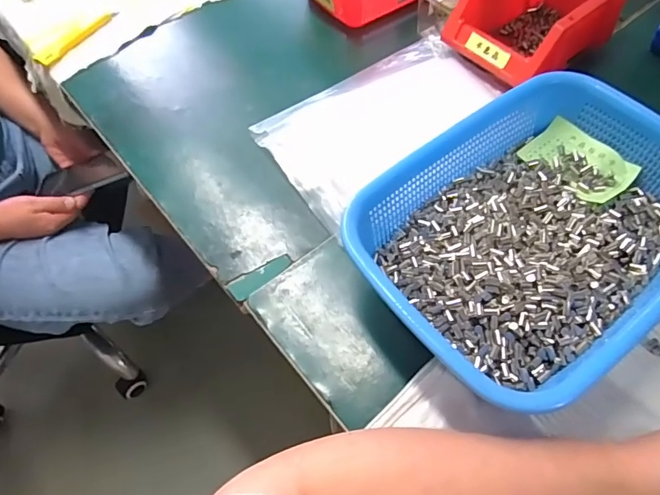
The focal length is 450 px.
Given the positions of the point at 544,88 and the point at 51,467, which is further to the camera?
the point at 51,467

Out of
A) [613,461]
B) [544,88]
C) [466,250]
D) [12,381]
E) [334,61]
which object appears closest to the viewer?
[613,461]

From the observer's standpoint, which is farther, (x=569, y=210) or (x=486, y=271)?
(x=569, y=210)

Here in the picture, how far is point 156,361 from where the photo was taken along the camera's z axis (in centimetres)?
130.8

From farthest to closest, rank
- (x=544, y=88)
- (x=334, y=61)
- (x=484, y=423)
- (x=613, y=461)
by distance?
(x=334, y=61) → (x=544, y=88) → (x=484, y=423) → (x=613, y=461)

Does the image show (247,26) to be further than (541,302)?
Yes

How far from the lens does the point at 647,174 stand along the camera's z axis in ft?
1.244

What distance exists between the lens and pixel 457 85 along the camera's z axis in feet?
1.593

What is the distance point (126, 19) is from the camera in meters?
0.636

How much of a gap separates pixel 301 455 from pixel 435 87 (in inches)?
15.53

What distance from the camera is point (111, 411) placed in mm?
1252

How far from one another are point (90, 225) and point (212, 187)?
1.315 ft

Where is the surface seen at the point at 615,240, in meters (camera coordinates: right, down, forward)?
(0.237, -0.006, 0.347)

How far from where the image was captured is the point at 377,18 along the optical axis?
584 mm

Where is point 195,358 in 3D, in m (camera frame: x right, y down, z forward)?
(-0.377, 0.317, 1.329)

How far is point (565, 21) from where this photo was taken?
1.393ft

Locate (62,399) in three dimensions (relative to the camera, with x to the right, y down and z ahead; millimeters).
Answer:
(-670, 388, 1220)

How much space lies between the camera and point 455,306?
325 millimetres

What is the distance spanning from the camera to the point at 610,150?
1.294 ft

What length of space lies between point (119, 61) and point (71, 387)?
0.956m

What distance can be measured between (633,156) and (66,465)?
137.3cm

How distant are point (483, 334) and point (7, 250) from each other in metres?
0.689

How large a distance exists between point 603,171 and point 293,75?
386 mm
